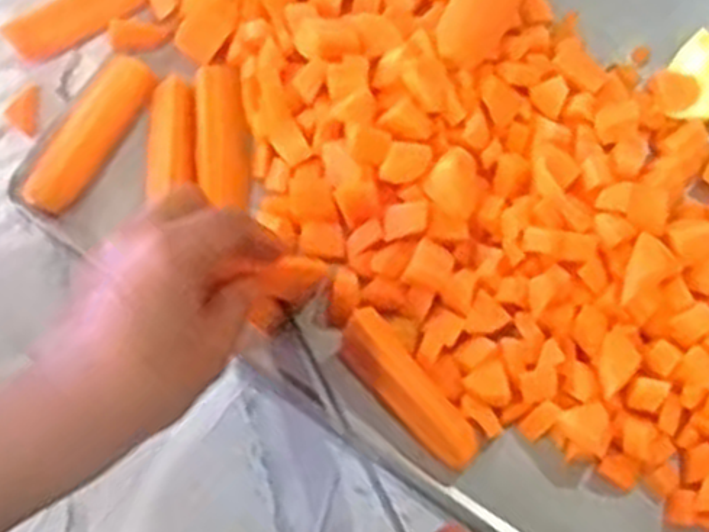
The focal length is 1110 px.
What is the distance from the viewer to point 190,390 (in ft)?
1.457

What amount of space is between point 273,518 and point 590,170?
0.229 meters

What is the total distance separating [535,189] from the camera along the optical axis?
534 mm

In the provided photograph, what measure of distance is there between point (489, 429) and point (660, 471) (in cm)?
8.4

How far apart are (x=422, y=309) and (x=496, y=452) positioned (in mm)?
78

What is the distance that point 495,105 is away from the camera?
0.551 m

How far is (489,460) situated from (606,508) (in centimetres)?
6.0

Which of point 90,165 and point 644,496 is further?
point 90,165

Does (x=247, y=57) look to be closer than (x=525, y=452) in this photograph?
No

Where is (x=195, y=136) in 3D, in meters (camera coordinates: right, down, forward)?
(-0.081, -0.066, 0.576)

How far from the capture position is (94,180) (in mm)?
576

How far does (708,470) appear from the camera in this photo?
1.665ft

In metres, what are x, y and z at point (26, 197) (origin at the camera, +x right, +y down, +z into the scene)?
(-0.164, -0.034, 0.571)

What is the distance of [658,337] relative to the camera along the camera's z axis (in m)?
0.521

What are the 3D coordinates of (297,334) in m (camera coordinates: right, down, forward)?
(-0.028, 0.034, 0.550)

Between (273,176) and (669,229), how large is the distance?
19.9cm

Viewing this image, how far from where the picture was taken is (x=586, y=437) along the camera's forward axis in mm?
516

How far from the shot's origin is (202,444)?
548mm

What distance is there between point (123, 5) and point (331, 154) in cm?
14.8

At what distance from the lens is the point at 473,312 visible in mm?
531

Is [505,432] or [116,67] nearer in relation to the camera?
[505,432]
